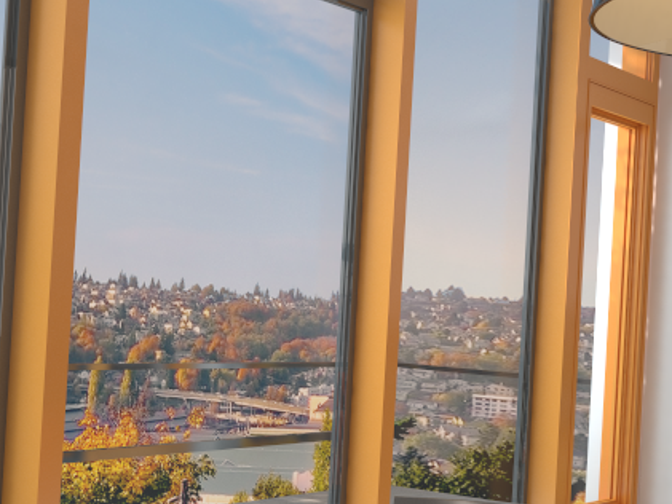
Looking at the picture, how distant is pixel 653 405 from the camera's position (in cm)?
917

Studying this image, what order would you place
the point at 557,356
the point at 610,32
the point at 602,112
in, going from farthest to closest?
1. the point at 602,112
2. the point at 557,356
3. the point at 610,32

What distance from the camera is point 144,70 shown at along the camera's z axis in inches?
206

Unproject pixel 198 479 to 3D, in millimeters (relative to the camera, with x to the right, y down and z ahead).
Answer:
(-545, 905, 5600)

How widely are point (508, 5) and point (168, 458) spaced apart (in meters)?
3.56

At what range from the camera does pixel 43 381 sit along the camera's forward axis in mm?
4554

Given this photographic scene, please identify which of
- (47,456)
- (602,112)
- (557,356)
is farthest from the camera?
(602,112)

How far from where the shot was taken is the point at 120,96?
5136mm

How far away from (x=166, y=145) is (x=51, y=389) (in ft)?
3.94

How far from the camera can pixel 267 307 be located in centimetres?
598

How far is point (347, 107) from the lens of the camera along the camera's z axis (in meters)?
6.47

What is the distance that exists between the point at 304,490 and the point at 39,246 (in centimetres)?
214

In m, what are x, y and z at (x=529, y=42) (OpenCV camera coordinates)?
(1.05, -1.16, 8.06)

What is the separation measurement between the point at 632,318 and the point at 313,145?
3.54 m

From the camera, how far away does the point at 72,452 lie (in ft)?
16.3

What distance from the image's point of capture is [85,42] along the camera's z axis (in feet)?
15.4

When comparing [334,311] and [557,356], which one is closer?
[334,311]

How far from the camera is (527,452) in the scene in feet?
26.7

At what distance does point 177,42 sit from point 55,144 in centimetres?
99

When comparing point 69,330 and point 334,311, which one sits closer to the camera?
point 69,330

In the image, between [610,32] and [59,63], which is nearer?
[610,32]

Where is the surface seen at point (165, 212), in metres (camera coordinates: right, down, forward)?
(-0.65, -0.15, 5.37)

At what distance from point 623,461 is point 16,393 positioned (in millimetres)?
5335
